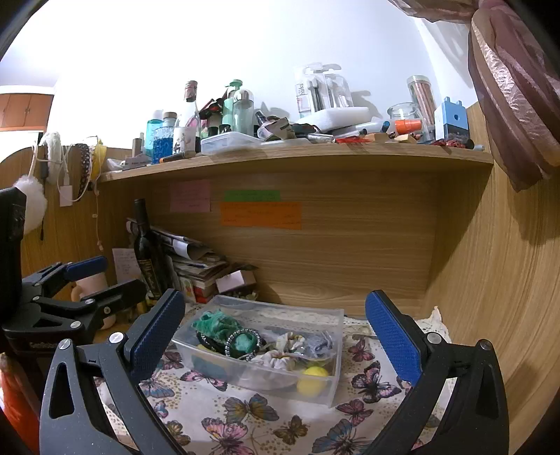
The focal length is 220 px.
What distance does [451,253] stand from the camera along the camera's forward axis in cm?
30.1

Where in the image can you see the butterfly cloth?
(245, 420)

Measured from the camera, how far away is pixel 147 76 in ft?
1.824

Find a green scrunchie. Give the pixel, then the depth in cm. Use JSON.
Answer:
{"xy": [213, 323], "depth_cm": 31.5}

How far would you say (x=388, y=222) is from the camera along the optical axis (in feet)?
1.381

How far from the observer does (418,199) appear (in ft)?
1.271

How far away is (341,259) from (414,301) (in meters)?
0.222

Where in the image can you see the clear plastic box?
(326, 378)

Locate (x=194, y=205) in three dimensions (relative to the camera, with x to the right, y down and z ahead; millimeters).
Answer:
(-220, -73, 560)

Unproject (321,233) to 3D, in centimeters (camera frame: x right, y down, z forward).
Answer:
(10.5, 0.4, 47.3)

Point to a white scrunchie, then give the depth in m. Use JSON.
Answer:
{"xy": [280, 361], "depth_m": 0.263}

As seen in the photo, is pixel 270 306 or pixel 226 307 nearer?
pixel 270 306

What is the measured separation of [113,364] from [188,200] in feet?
1.845

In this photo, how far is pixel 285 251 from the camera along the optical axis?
50.9cm

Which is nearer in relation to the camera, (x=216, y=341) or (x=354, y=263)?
(x=216, y=341)

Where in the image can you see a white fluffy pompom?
(33, 206)

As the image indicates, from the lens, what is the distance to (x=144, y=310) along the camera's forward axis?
1.523 feet

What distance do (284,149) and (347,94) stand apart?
259 millimetres

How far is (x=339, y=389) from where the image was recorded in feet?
0.830

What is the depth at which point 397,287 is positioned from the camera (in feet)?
1.435

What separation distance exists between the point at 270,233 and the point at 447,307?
0.422 meters

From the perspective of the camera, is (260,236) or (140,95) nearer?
(260,236)
